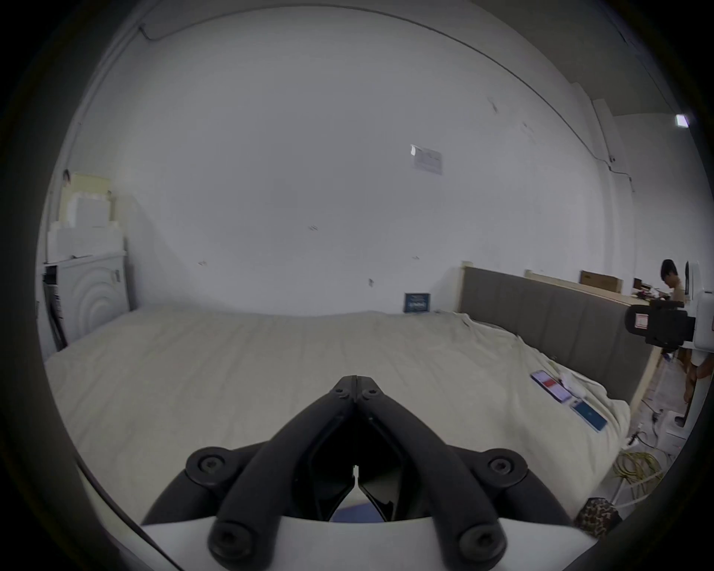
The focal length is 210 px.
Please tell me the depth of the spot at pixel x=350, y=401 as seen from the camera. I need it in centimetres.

The z-distance from the camera to the spot at pixel x=350, y=401 is 8.5 cm.

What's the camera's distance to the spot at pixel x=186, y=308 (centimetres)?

The spot at pixel x=186, y=308 appears at a camera distance of 95.4 cm.

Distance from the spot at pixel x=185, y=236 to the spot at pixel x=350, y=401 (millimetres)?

The direct distance between the spot at pixel x=350, y=401 and the spot at pixel x=185, y=236 works out to 1349 mm.

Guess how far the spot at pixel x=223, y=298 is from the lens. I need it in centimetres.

From where the picture was taken, the spot at pixel x=223, y=298 is about 104.7 cm away.

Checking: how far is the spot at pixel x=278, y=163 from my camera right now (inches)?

The range from the camera to the spot at pixel x=278, y=163 is 38.2 in.

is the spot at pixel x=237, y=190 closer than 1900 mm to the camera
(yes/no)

yes

